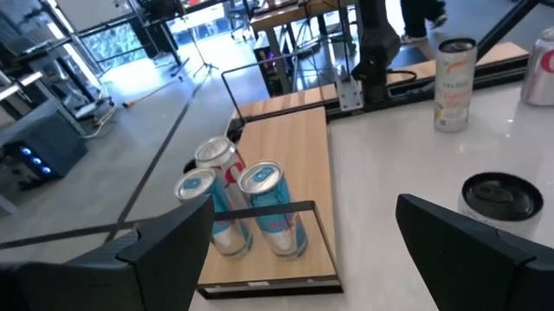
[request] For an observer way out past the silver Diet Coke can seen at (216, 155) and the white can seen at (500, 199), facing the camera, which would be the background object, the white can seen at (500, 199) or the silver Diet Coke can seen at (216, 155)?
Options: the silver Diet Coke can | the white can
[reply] the white can
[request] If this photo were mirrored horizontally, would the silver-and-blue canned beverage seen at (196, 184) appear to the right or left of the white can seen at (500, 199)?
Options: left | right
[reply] right
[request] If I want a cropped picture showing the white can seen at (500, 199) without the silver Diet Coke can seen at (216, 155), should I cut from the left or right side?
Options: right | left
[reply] left
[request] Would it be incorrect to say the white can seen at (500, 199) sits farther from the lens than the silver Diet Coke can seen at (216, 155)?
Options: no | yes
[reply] yes
